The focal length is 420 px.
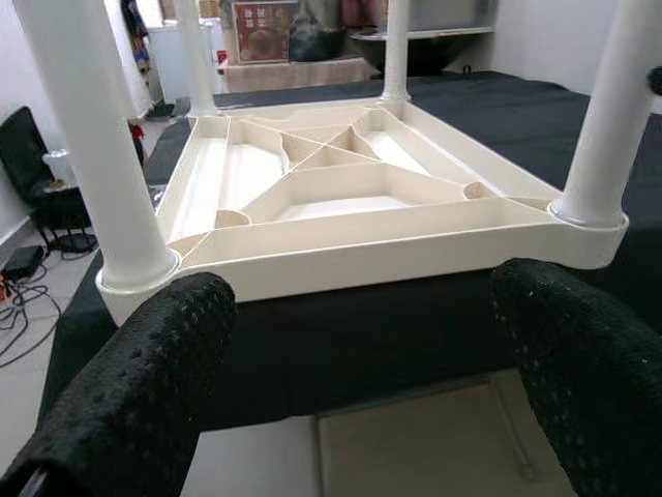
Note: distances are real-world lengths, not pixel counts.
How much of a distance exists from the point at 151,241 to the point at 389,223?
0.17m

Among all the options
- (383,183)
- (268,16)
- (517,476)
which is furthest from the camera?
(268,16)

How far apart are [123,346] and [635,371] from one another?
77mm

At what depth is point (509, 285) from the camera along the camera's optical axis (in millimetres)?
93

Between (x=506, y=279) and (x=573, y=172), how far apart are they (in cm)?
25.1

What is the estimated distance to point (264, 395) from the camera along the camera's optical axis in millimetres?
298

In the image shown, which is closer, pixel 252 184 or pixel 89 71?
pixel 89 71

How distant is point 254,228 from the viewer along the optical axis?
30.7 centimetres

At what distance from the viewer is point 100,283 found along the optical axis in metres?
0.24

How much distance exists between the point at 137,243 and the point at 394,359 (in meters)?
0.18

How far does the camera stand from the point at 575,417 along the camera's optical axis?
0.07 m

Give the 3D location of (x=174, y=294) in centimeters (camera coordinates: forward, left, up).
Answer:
(8.2, 3.1, -0.9)

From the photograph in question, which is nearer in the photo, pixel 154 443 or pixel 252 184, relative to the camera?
pixel 154 443

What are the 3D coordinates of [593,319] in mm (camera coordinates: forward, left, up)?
(70, -43, -12)

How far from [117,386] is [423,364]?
0.894 feet

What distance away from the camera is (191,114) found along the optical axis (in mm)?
670

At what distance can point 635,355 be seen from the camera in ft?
0.20

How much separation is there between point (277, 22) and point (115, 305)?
4.596 feet

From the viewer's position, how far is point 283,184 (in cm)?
40.5

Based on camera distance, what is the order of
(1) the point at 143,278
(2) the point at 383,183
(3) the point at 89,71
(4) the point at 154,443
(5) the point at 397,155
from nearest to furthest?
(4) the point at 154,443, (3) the point at 89,71, (1) the point at 143,278, (2) the point at 383,183, (5) the point at 397,155

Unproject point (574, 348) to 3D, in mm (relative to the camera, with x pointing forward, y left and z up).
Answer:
(71, -40, -17)

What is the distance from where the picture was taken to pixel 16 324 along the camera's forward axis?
133.2 cm

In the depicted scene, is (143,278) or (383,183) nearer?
(143,278)
